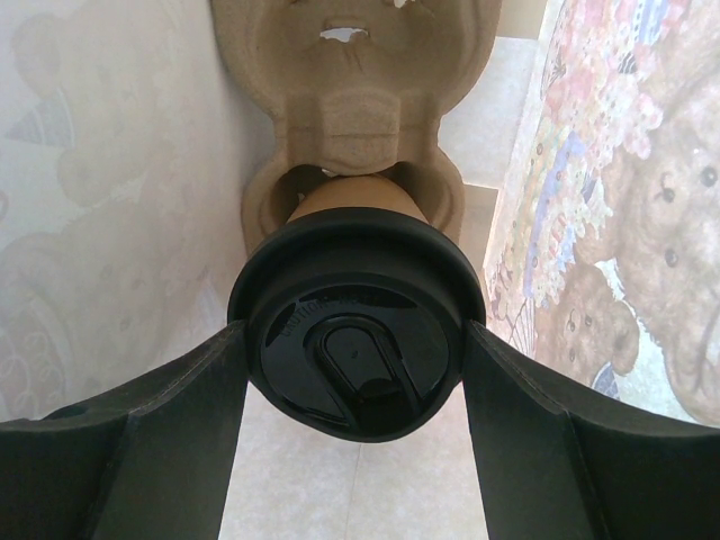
Tell me the width of the black lid near column 356, row 298 in the real world. A rough figure will do. Reply in plain English.
Answer:
From the image, the width of the black lid near column 356, row 298 is estimated at 7 cm.
Depth of the black lid near column 356, row 298 from the viewer? A rough figure will do. Reply in plain English.
Answer:
The camera sees the black lid near column 356, row 298 at a depth of 13 cm.
